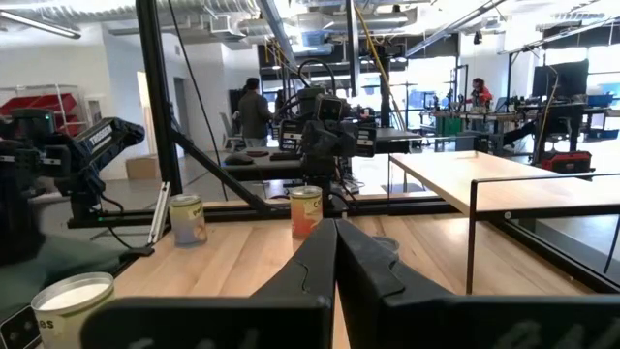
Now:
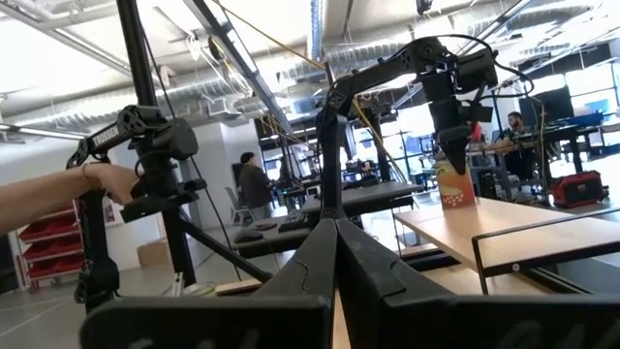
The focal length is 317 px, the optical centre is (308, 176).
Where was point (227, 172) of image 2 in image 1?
[223, 97]
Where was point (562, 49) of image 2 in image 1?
[595, 20]
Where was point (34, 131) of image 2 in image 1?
[17, 18]
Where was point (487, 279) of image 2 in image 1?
[476, 223]
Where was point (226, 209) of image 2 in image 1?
[219, 135]
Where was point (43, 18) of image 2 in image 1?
out of view
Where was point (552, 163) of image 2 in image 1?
[549, 139]
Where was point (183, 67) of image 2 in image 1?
out of view
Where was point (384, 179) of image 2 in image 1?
[383, 125]
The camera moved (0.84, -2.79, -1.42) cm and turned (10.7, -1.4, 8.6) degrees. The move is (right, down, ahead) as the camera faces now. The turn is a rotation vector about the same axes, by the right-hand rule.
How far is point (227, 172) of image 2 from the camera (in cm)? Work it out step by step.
Same point in image 1: (223, 97)
Lens distortion: small
Corrected for the turn = (223, 97) rotated by (-10.7, 1.4, -8.6) degrees = (227, 170)
Shift in y = 170 - 172 = -2 px, too small to triangulate
Depth by eye ≈ 513.2 cm
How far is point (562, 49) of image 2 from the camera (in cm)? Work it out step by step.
Same point in image 1: (595, 20)
Lens distortion: small
Corrected for the turn = (595, 20) rotated by (-10.7, 1.4, -8.6) degrees = (564, 48)
Shift in x = 564 - 562 = 2 px, too small to triangulate
Depth by eye ≈ 463.0 cm
